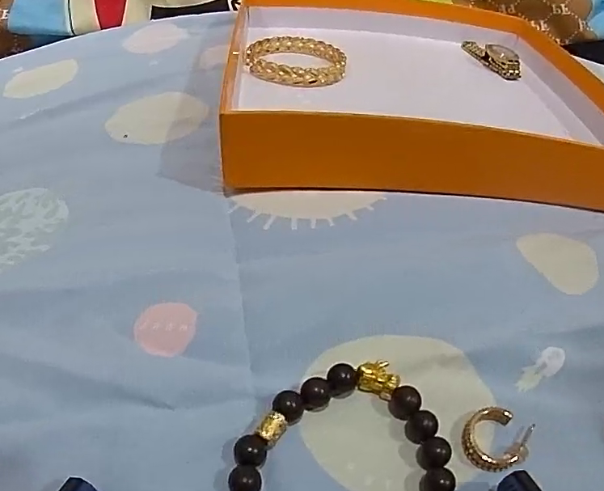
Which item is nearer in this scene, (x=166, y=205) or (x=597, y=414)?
(x=597, y=414)

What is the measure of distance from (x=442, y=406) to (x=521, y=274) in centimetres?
6.3

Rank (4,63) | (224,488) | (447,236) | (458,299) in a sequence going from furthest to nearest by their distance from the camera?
(4,63), (447,236), (458,299), (224,488)

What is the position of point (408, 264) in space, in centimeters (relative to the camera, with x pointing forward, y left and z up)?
(16.2, -3.5, -0.6)

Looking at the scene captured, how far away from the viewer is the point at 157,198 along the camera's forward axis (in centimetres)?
18.4

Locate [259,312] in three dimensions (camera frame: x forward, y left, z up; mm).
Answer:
(146, 13, -20)

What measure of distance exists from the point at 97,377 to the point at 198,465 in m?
0.04

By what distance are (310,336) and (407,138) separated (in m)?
0.08

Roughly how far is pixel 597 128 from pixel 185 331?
9.96 inches

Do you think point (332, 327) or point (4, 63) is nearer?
point (332, 327)

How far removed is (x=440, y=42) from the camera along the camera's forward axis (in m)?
0.34

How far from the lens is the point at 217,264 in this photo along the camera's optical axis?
16.0 cm

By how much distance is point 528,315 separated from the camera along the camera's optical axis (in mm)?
148

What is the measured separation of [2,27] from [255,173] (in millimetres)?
352

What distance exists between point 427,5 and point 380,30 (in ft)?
0.13

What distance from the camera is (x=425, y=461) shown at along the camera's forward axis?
11.0 centimetres

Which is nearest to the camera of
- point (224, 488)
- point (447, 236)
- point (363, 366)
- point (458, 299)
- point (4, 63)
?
point (224, 488)

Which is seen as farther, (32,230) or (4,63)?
(4,63)

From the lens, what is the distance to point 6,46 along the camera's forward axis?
37.2 centimetres

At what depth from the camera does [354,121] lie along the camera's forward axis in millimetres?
168

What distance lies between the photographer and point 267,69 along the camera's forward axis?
0.849 ft

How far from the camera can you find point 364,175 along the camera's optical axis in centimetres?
18.3

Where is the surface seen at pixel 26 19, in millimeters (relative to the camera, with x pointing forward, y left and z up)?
(363, 239, 214)
